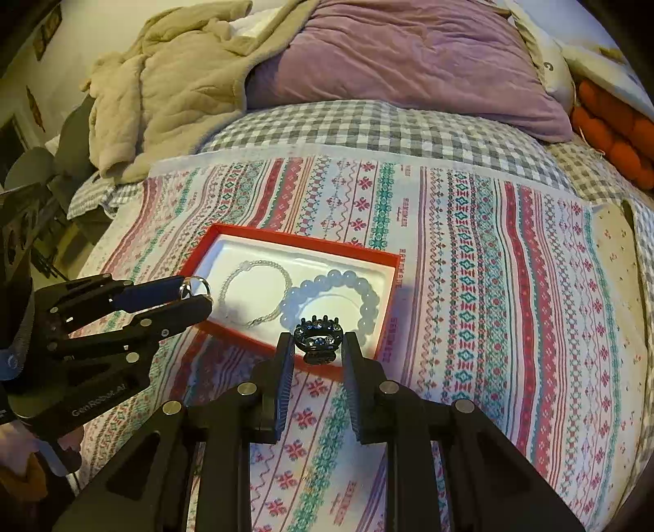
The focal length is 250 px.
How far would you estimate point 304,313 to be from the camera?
0.194 metres

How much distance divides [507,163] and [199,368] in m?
0.492

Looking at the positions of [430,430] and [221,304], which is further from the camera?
[221,304]

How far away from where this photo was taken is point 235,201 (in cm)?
33.6

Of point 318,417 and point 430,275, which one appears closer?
point 318,417

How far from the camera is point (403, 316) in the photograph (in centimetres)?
21.9

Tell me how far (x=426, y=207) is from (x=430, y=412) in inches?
10.26

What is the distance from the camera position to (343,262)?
0.210 m

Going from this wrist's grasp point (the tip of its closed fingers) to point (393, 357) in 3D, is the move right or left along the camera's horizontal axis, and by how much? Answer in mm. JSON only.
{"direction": "right", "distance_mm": 61}

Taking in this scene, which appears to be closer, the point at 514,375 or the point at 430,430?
the point at 430,430

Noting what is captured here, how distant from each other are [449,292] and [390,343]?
7.6cm

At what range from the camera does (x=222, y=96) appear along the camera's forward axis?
1.526 feet

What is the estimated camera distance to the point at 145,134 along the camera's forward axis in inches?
20.03

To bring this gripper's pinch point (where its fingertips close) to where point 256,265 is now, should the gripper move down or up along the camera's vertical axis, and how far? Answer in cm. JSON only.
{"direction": "up", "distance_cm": 4.7}

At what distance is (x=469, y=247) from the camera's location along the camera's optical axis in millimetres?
238

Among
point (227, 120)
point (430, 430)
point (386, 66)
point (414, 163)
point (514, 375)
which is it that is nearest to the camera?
point (430, 430)

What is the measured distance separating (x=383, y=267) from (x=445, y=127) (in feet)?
1.078

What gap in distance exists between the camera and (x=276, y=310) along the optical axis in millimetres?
201

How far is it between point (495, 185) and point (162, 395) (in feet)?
1.510

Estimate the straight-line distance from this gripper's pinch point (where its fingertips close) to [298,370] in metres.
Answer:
0.091

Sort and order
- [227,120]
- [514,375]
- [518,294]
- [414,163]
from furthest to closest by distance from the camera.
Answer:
[227,120] > [414,163] > [518,294] > [514,375]

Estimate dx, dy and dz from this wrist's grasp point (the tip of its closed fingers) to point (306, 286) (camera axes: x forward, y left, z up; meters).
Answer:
(0.076, 0.012, 0.029)

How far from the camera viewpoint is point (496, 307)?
0.201 metres

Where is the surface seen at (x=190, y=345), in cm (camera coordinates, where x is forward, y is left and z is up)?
(22.9, 13.5, -7.1)

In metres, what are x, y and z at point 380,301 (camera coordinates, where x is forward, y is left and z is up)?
(0.190, -0.046, -0.019)

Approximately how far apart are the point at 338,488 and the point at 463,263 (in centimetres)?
23.9

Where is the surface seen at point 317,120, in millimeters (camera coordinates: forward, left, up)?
(382, 5, 274)
